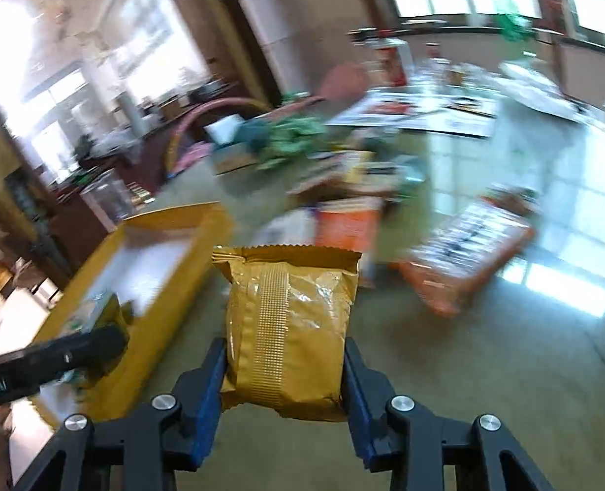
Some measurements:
Operator: The golden-yellow snack packet vs the point at (83, 181), which is nearer the lens? (Use "n/a" if it's out of view.)
Robot: the golden-yellow snack packet
